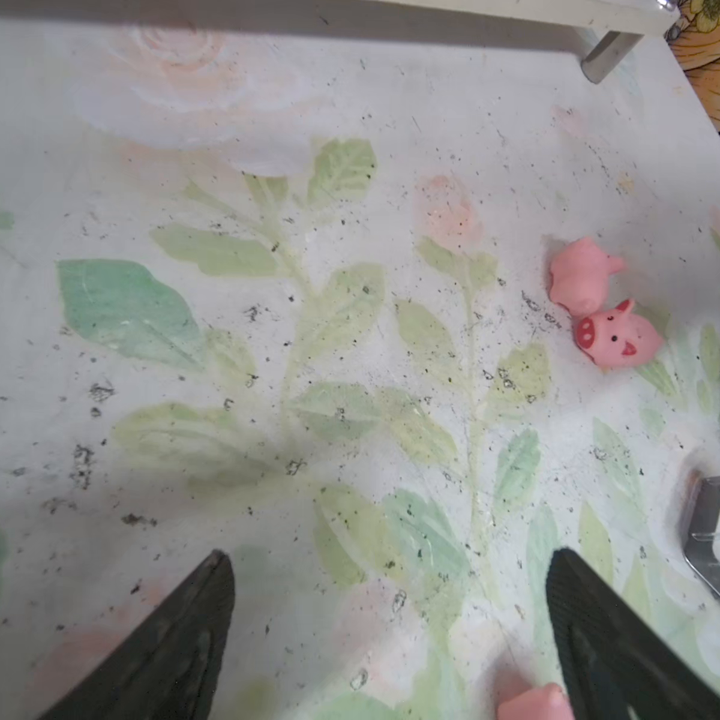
### width check, the small pink plastic pig near 618,338 vs 18 millimeters: is it wider
yes

### What distance separates the small pink plastic pig near 618,338 from the camera (mm)?
226

